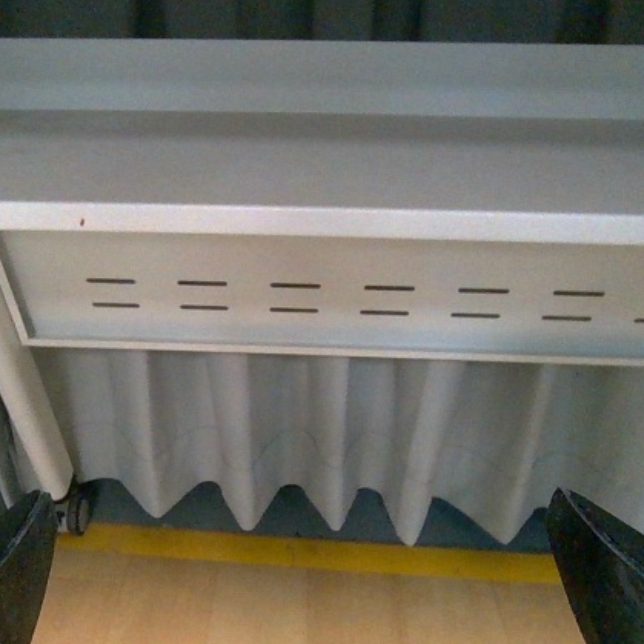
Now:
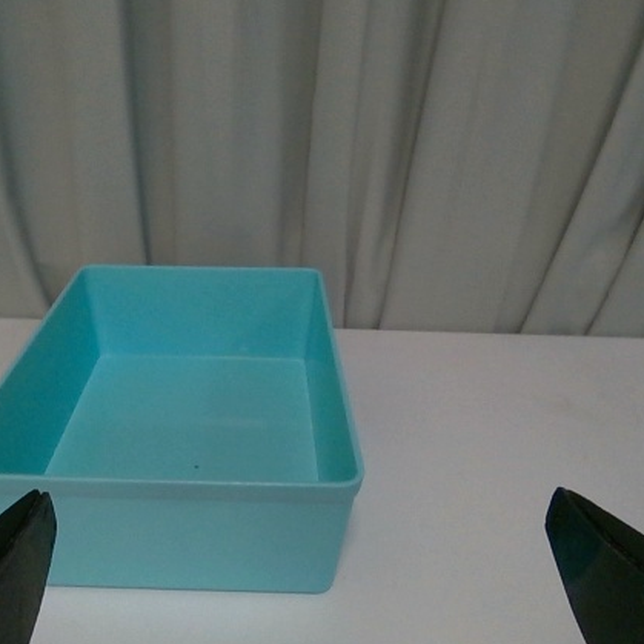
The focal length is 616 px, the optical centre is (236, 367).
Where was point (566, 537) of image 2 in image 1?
on the gripper
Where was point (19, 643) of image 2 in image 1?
on the gripper
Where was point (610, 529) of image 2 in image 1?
on the gripper
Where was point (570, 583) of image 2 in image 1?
on the gripper
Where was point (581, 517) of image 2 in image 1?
on the gripper
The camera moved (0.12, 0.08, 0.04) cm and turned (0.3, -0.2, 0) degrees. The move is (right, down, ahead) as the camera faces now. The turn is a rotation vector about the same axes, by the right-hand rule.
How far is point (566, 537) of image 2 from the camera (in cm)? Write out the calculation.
In image 1: it moves with the camera, so can't triangulate
Estimated depth ≈ 9.6 cm
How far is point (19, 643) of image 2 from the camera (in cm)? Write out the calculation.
In image 1: it moves with the camera, so can't triangulate
Estimated depth ≈ 8.6 cm
